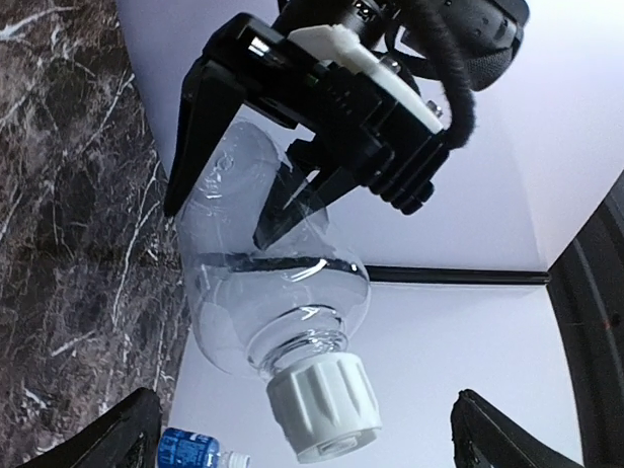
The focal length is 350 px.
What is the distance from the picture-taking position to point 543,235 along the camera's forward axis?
717 millimetres

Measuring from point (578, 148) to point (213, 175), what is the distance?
0.679m

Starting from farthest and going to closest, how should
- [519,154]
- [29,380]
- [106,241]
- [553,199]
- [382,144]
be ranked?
[553,199]
[519,154]
[106,241]
[29,380]
[382,144]

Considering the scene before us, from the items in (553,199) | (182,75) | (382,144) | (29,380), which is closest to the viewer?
(382,144)

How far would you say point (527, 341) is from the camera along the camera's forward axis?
72.5cm

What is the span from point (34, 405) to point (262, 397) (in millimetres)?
482

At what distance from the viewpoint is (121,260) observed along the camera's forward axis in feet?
1.445

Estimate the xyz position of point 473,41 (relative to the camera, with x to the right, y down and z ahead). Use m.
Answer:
(0.097, -0.115, 0.170)

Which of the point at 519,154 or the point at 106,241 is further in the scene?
the point at 519,154

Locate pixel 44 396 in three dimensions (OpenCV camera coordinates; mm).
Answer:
(-284, 172, 263)

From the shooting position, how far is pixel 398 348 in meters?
0.734

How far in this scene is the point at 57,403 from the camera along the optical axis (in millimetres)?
282

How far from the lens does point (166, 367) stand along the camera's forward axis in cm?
59.1

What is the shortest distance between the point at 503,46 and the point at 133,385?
607 millimetres

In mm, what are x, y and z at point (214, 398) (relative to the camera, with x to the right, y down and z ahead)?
(-204, 345, 652)

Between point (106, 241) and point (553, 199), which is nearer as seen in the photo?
point (106, 241)

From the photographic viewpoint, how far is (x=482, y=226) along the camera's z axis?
714 millimetres

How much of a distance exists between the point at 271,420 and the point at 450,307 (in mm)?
494

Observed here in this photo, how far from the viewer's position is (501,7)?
163 mm

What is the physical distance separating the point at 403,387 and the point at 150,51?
0.788m

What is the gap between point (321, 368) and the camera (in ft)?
0.293

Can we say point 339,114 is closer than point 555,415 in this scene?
Yes

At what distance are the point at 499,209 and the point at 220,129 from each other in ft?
2.254
